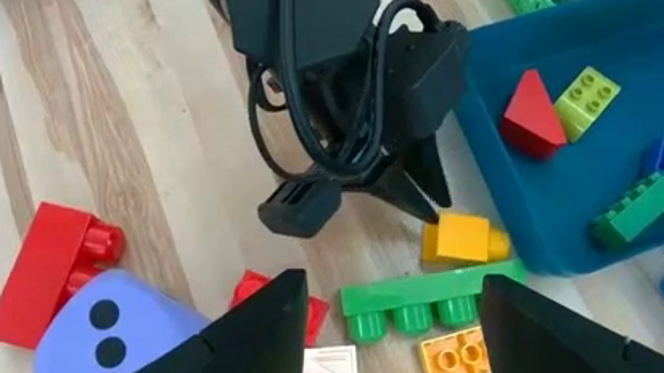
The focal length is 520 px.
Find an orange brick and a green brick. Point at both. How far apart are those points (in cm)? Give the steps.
Orange brick: at (454, 354), depth ≈ 34.9 cm
Green brick: at (651, 198), depth ≈ 37.1 cm
Difference across the image ≈ 18.0 cm
Depth difference = 37.1 - 34.9 = 2.2 cm
Distance = sqrt(difference across the image^2 + depth difference^2) = sqrt(18.0^2 + 2.2^2) = 18.1 cm
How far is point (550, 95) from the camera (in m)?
0.424
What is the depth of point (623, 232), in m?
0.365
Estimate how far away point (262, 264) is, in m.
0.385
